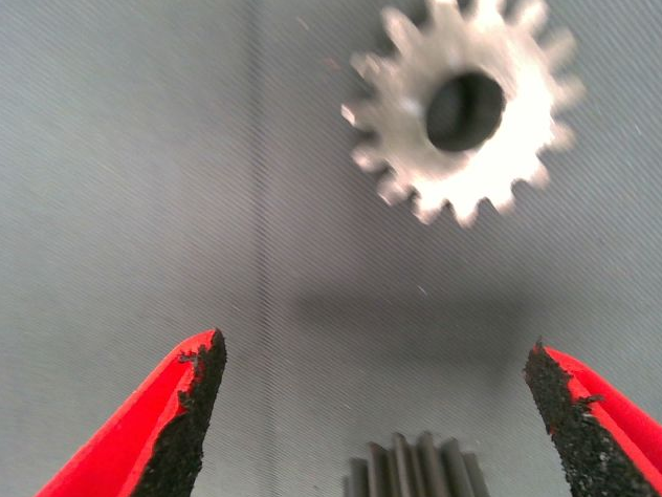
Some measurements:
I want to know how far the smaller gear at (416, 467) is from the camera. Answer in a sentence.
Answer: The camera is 144 millimeters from the smaller gear at (416, 467).
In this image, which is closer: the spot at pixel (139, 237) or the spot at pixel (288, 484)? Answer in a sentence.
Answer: The spot at pixel (139, 237) is in front.
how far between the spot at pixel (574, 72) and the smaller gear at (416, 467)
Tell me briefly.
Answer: Around 132 millimeters.
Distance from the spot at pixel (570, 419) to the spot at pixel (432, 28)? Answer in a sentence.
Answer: The distance is about 84 millimeters.
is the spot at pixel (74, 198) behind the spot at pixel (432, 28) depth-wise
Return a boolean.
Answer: True
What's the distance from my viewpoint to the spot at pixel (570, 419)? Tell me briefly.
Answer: Depth: 77 millimeters.
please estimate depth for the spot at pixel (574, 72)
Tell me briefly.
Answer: Maybe 96 millimeters.
